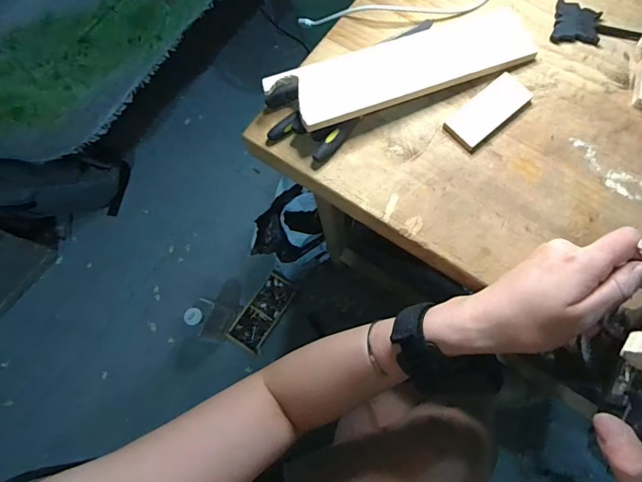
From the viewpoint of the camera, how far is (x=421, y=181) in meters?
0.35

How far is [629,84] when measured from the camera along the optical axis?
0.36 meters

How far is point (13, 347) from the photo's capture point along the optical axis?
969 mm

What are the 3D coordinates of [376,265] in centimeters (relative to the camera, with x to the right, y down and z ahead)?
(11.4, 4.9, 82.2)

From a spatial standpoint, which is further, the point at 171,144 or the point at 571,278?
the point at 171,144

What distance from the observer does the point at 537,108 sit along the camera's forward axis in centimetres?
35.9

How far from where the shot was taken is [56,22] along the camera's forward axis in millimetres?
705

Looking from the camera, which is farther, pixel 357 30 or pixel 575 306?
pixel 357 30

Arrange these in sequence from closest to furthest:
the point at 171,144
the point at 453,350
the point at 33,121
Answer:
the point at 453,350
the point at 33,121
the point at 171,144

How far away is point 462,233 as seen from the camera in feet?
1.09

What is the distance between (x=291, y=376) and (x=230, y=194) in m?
0.73

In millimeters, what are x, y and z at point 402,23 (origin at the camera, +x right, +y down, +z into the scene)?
(82, -216, 402)

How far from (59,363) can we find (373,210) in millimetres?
922

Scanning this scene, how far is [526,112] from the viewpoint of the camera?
1.179 ft

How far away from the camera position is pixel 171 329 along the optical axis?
94.3 cm

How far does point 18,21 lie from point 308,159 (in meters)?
0.60

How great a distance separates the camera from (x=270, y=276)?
3.094 feet

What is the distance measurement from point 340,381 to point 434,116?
9.70 inches

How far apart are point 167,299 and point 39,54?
519 mm

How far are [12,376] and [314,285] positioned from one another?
2.248 feet

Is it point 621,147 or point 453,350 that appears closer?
point 453,350

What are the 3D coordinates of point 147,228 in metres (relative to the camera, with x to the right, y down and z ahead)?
(-0.416, -0.031, 1.032)

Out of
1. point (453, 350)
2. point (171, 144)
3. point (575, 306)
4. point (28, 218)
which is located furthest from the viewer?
point (171, 144)
